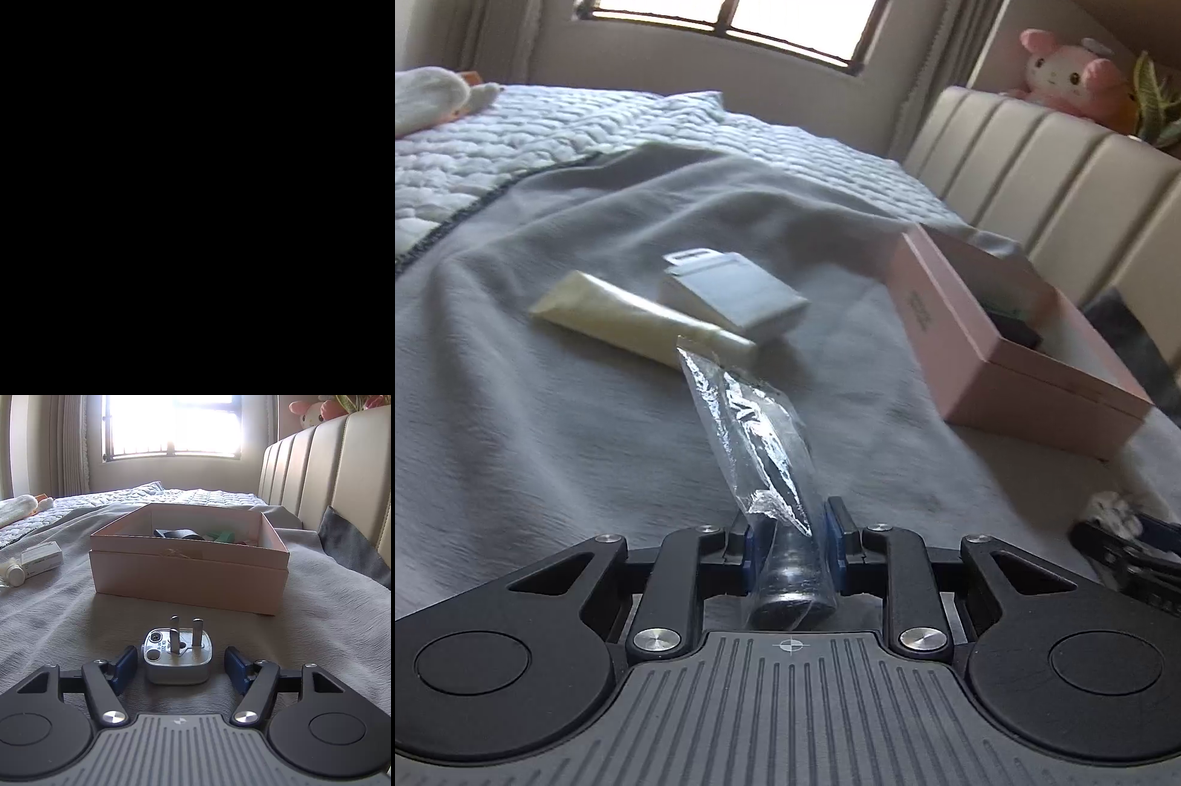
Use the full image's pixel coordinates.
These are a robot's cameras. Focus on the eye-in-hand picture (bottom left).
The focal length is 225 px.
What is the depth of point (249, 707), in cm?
6.2
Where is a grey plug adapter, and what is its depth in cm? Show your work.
Location: (177, 667)
Edges: (141, 650), (212, 650)
Size in pixels = 212 - 141 = 71 px
True size ~ 4.1 cm
Depth = focal length * true size / size in pixels = 225 * 4.1 / 71 = 13.0 cm
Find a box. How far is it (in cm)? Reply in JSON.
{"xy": [186, 579], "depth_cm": 21.2}
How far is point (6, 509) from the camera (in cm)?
76.9
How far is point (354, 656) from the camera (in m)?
0.153
